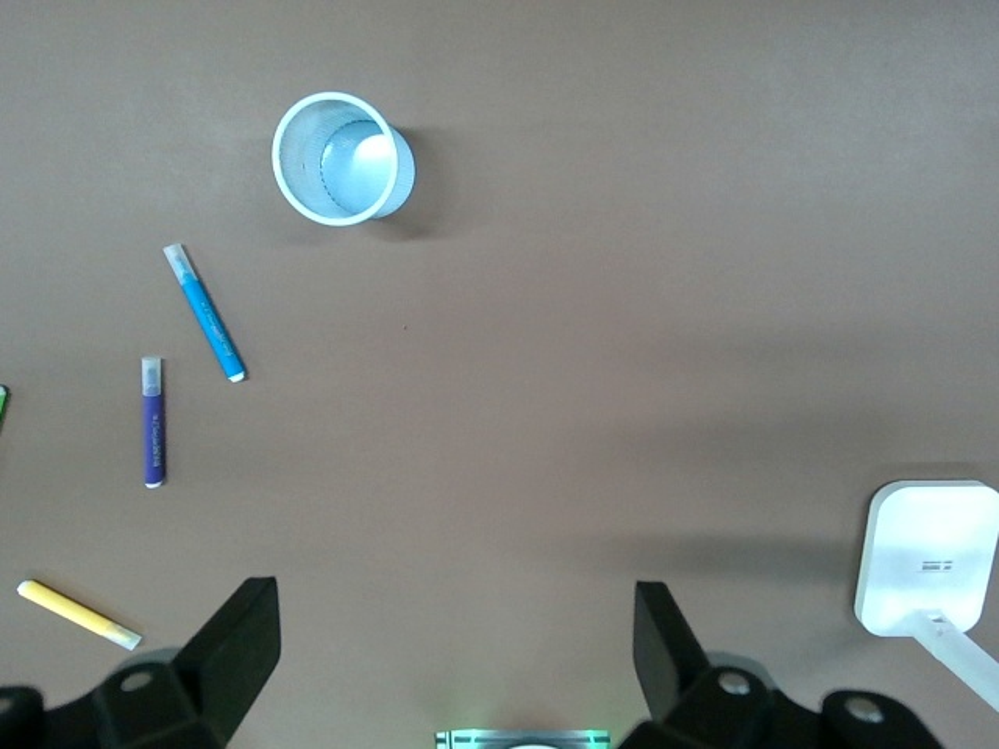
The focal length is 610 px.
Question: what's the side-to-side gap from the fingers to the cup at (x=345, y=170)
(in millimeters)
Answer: Close to 120 millimeters to the left.

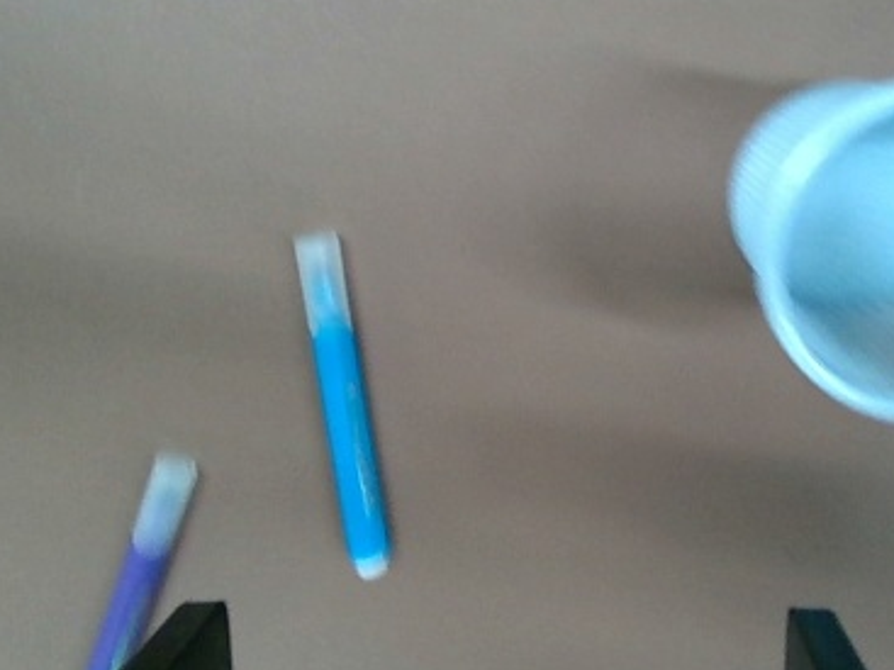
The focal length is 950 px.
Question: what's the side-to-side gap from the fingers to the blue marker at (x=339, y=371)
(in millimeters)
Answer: Close to 76 millimeters to the left.

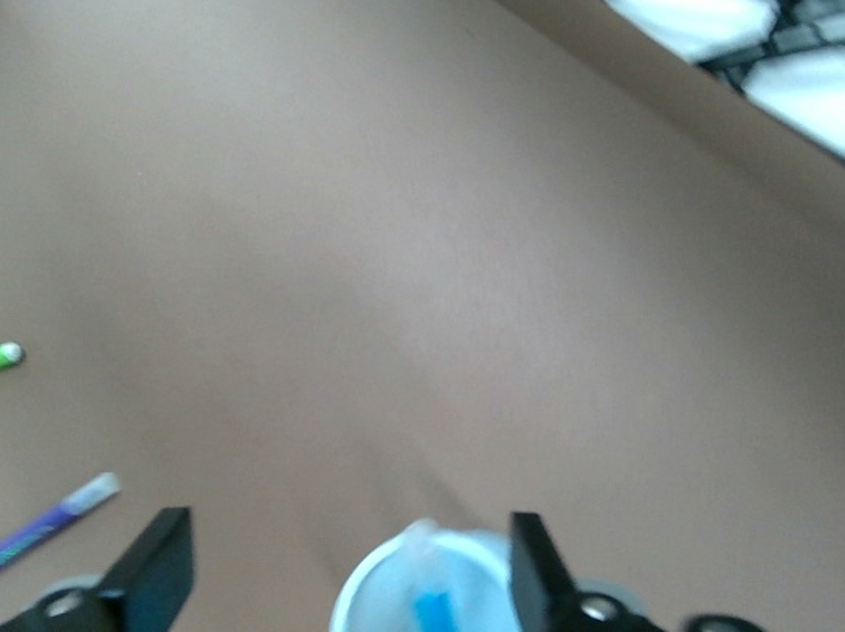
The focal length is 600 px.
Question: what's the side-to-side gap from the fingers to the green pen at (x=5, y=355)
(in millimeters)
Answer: Close to 306 millimeters to the left.

